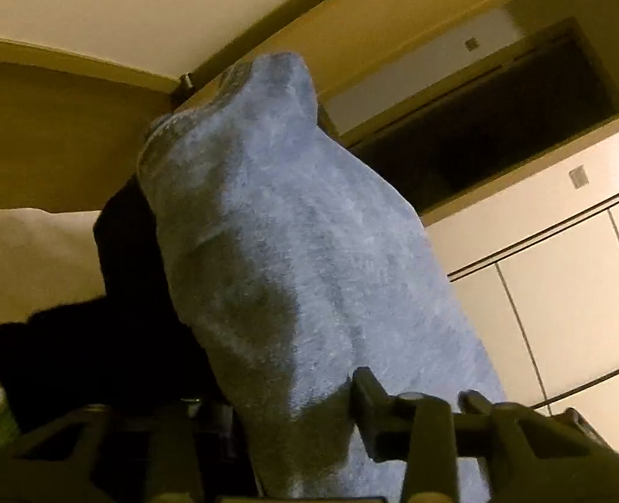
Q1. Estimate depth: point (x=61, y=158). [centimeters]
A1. Close to 108.3cm.

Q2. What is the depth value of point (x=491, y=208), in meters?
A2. Approximately 1.923m.

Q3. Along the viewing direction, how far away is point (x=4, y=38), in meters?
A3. Maybe 0.852m.

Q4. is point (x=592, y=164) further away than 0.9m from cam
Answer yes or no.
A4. yes

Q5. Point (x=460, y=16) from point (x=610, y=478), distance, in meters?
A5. 1.942m or so.

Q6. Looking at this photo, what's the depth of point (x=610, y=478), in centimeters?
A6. I'd say 5.6cm.

